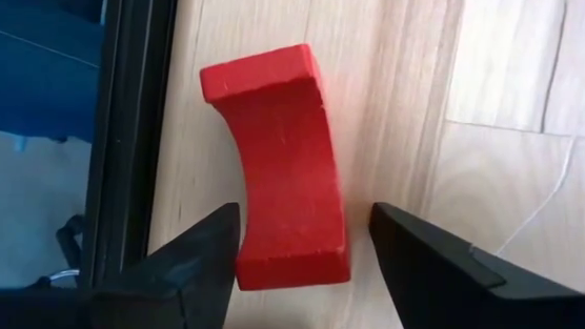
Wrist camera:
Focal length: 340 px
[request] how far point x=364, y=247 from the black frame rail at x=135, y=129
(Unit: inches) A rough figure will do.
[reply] About 4 in apart.
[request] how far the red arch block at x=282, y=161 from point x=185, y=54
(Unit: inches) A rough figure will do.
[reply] About 2 in apart.
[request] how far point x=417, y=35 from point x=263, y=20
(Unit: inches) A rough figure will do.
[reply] About 2 in apart.
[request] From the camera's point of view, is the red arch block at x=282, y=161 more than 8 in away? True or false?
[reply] false
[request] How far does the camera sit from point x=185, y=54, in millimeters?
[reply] I'd say 118 mm.
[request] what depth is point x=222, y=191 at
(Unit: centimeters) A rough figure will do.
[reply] The depth is 12 cm.
